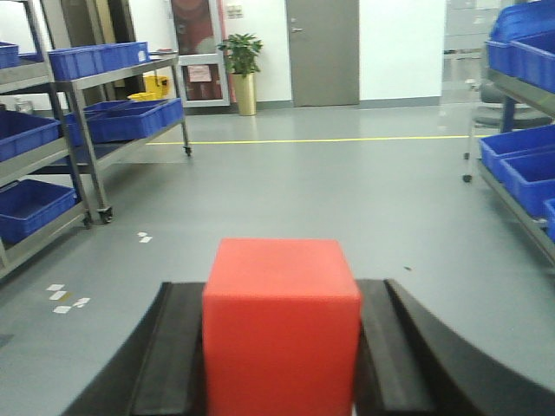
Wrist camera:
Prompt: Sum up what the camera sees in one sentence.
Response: A gripper camera view of a room with a pale grey floor, with a red block close up at the bottom and shelves of blue bins on both sides.

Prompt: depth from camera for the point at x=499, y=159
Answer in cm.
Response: 207

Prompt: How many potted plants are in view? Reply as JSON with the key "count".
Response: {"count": 1}

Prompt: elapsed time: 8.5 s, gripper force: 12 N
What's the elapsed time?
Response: The elapsed time is 8.5 s.

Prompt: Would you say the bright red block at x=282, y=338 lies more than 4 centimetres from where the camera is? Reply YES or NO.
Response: YES

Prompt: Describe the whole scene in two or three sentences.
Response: A red block is right in front of the camera, with dark gripper parts on either side of it. Behind it is an open, shiny grey floor with a yellow line across it and metal racks of blue bins to the left and right. A grey door and a potted plant are at the far wall.

